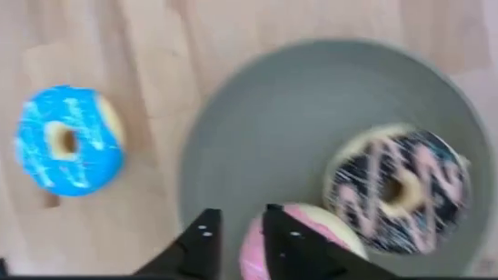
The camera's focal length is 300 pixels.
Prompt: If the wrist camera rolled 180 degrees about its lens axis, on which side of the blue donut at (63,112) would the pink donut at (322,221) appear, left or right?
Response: left

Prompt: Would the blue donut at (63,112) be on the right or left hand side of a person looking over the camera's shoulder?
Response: left

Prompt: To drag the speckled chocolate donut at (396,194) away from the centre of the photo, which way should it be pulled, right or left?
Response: right

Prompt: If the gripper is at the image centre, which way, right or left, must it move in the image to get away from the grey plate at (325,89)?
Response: left

